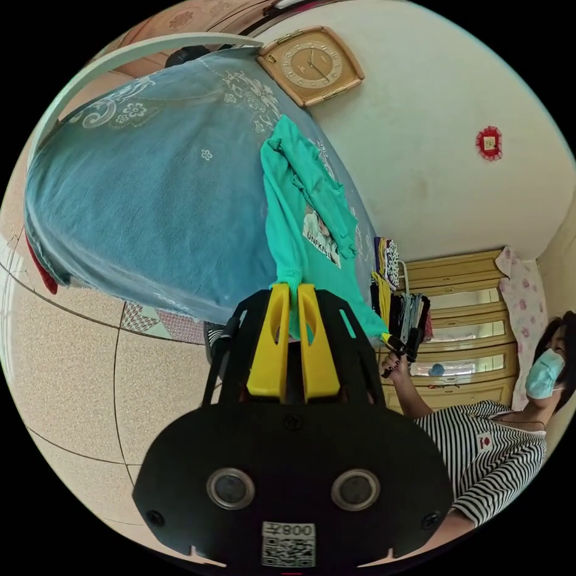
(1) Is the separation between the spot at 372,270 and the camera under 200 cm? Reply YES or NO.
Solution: YES
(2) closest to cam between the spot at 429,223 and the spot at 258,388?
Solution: The spot at 258,388
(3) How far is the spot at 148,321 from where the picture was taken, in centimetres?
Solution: 57 cm
